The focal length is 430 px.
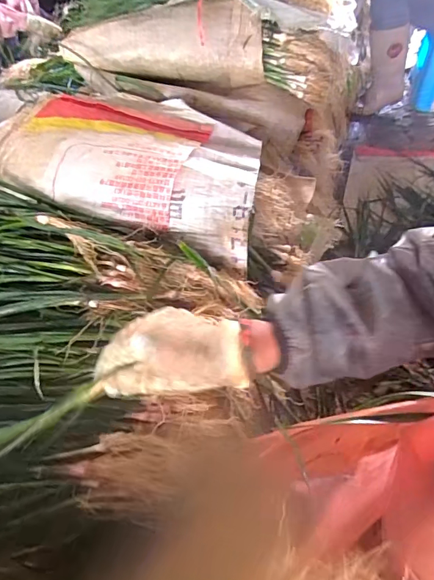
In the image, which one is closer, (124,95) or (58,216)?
(58,216)

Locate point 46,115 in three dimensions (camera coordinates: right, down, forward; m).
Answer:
(-0.294, -0.301, 0.717)

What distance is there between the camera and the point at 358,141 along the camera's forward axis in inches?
59.61

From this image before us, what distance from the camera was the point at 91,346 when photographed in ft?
1.678

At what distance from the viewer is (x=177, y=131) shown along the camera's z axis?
0.723 meters

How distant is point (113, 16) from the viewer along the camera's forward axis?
3.179 ft

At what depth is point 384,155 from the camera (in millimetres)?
1439

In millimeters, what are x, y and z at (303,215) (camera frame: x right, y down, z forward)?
(166, -144, 812)

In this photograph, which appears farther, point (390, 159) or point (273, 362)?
point (390, 159)

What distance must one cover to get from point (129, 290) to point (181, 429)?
17.7cm

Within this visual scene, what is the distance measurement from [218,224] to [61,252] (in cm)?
21.4

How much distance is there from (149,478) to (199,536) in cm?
7.4

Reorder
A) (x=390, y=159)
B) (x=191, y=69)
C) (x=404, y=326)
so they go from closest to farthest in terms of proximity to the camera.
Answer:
(x=404, y=326) < (x=191, y=69) < (x=390, y=159)

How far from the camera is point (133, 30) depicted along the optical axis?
2.923ft

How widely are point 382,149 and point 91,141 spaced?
1136 mm

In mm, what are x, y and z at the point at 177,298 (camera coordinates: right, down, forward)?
(-51, 10, 560)

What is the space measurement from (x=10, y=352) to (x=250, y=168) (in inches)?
16.10

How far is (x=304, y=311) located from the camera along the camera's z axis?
345 mm

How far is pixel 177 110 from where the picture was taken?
0.767m

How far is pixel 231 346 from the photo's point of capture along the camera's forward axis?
0.353 metres

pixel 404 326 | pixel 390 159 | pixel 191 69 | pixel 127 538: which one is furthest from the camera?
pixel 390 159

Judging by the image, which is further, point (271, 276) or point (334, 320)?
point (271, 276)

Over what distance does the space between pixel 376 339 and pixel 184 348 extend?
0.502 ft
